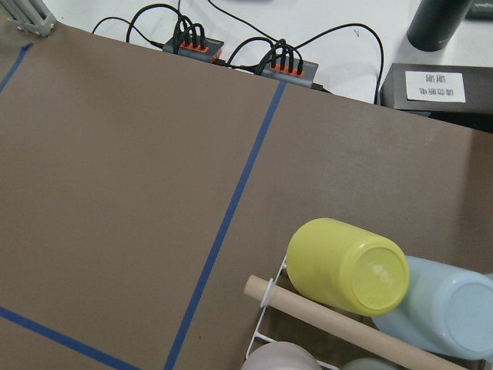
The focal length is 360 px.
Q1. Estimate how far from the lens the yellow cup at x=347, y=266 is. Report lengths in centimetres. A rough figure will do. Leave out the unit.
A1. 24

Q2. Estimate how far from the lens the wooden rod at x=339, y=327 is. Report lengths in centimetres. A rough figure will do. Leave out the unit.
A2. 22

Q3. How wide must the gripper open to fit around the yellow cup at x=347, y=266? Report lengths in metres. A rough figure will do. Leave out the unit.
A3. 0.06

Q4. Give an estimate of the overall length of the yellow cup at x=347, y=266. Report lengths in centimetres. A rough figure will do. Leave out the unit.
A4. 10

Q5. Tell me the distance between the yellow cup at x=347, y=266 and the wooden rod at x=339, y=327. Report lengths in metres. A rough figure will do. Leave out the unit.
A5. 0.04

